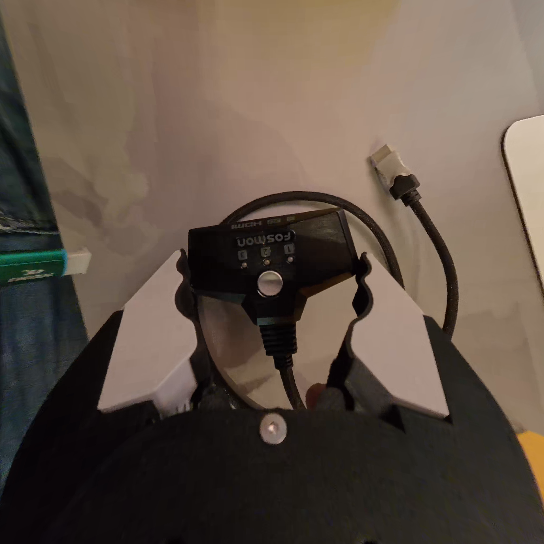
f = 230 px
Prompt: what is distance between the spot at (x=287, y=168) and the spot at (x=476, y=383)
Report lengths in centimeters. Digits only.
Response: 18.1

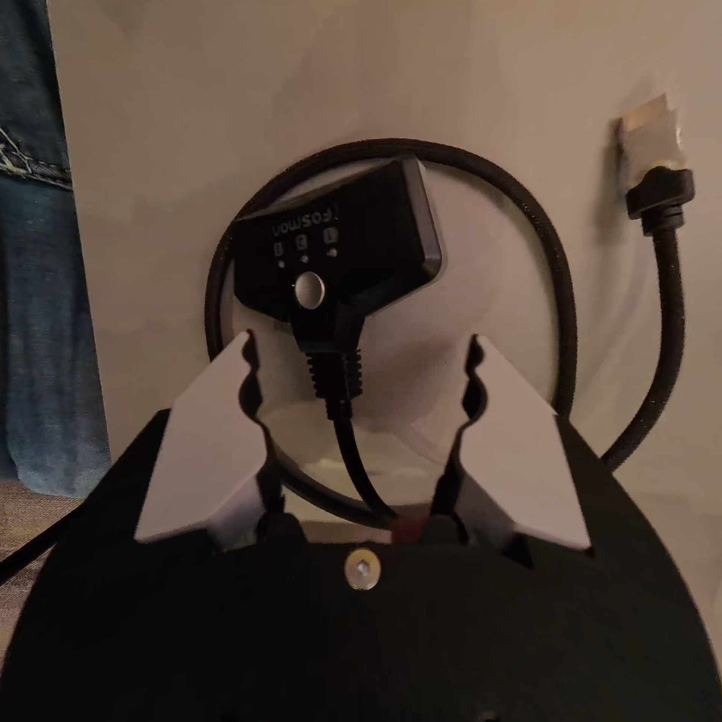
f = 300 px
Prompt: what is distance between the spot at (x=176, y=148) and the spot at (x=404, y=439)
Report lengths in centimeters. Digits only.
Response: 18.9

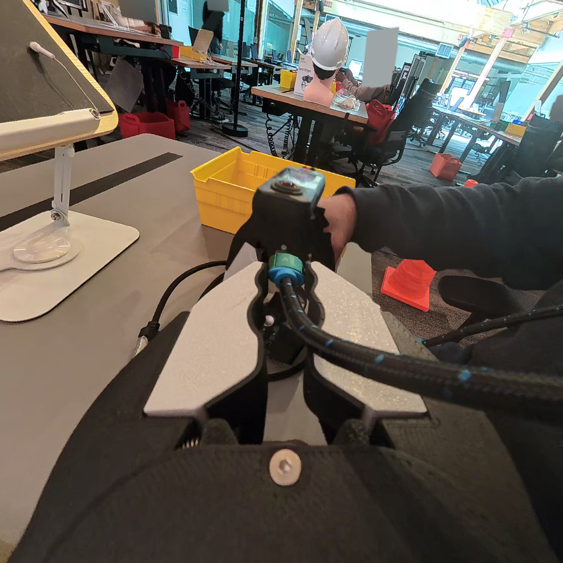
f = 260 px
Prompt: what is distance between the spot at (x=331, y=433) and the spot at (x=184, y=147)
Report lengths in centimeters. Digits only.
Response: 90.0

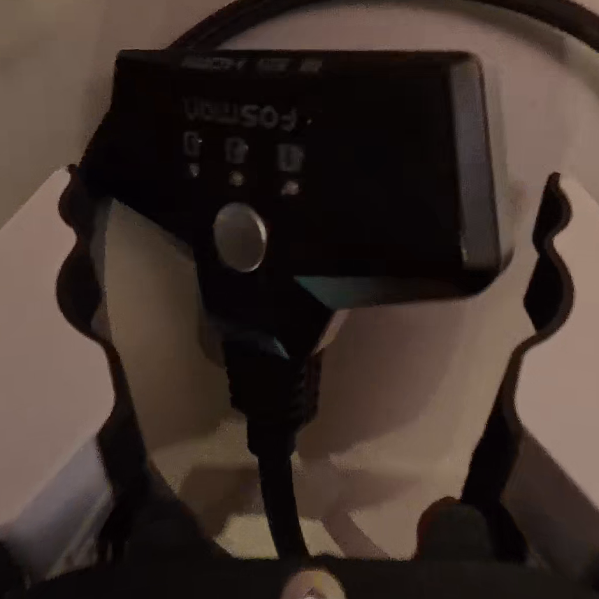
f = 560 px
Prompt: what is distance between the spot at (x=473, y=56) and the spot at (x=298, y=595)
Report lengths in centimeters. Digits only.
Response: 9.5

